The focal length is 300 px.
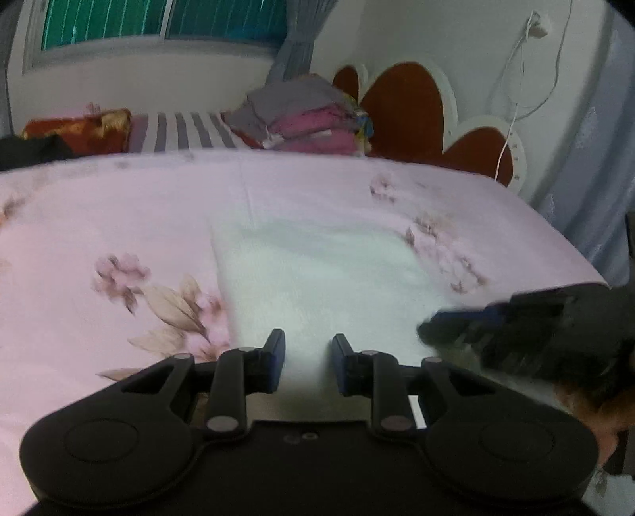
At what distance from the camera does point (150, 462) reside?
0.138 ft

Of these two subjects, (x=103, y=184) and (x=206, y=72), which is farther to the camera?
(x=206, y=72)

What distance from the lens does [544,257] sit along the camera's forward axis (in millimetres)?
490

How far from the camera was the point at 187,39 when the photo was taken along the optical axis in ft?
3.952

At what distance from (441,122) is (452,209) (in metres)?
0.857

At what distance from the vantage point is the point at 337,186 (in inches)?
16.92

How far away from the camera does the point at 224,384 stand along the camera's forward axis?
7.9 cm

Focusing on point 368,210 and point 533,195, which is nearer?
point 368,210

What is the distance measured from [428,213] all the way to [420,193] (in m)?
0.074

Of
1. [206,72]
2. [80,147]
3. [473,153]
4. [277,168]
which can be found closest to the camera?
[277,168]

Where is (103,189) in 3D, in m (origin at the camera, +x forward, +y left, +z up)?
(0.275, 0.248, 0.094)

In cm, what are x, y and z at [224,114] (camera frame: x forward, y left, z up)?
(150.9, 51.8, 90.9)

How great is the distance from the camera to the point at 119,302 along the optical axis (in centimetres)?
18.3

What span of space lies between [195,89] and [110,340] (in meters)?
1.764

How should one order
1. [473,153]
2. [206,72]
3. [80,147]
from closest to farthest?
[80,147], [473,153], [206,72]

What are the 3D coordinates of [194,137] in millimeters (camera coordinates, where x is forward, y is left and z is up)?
(1167, 537, 599)

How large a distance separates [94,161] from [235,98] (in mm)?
1540

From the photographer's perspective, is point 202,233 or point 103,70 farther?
point 103,70

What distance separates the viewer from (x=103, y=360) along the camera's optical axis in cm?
14.8

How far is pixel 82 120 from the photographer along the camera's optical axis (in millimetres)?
871

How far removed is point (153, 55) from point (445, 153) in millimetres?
1637

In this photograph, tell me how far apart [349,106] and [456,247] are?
3.851 ft

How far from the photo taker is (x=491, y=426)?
52 millimetres
